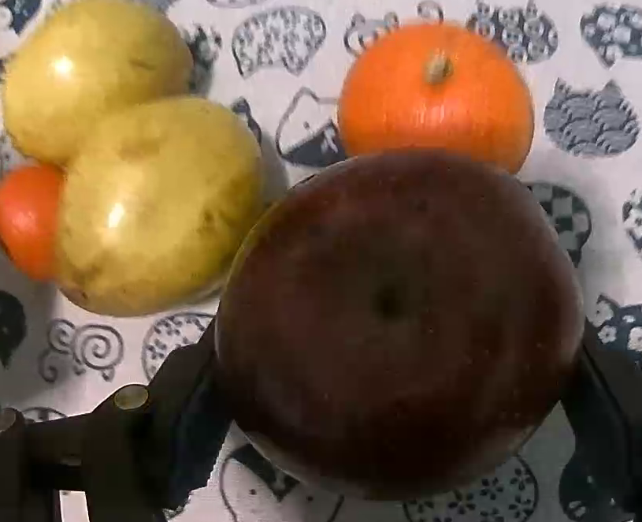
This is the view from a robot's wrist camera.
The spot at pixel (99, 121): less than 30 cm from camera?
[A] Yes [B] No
A
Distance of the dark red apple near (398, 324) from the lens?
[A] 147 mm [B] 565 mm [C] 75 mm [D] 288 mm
C
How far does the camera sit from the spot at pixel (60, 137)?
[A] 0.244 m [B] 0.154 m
B
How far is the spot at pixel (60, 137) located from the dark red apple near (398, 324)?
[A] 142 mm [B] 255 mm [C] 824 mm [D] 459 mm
A
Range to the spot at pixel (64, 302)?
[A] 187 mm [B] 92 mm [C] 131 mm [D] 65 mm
A
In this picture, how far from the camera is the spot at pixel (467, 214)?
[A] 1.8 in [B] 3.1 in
B
